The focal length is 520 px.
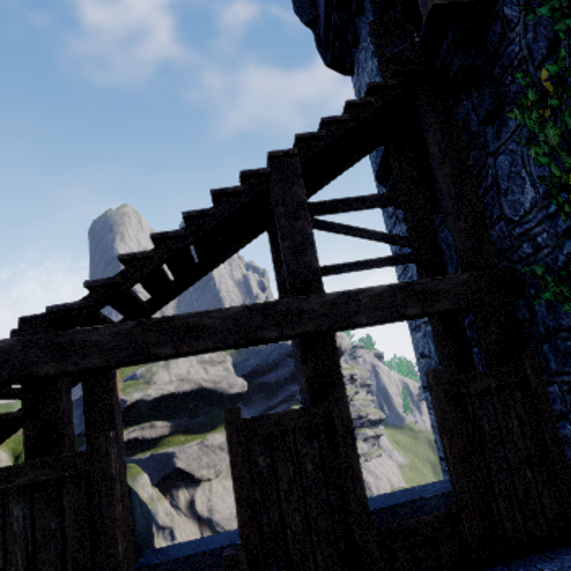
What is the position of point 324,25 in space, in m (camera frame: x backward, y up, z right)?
(-12.44, 6.43, 0.99)

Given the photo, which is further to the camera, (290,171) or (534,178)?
(290,171)

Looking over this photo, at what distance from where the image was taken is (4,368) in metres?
4.74

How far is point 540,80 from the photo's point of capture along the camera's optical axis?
4466 mm

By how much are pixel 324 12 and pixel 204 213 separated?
888 cm

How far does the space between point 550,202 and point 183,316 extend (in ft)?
12.0

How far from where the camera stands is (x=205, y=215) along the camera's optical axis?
5.55 metres

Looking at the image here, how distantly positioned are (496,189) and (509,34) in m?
1.67

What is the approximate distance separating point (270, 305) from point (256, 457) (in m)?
1.43

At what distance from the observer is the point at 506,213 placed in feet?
18.5

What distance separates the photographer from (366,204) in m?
7.28

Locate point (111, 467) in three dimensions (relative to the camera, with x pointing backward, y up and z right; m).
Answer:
(-4.43, -1.45, -1.38)

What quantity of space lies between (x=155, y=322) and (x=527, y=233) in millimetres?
3861

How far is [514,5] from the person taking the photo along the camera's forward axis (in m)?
4.66

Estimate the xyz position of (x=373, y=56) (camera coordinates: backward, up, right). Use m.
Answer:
(-9.54, 4.37, 1.69)

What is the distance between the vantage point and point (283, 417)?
15.2 feet

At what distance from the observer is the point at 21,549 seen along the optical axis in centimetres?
432

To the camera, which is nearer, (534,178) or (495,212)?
(534,178)

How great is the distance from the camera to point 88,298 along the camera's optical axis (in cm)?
538

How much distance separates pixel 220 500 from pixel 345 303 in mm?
75101
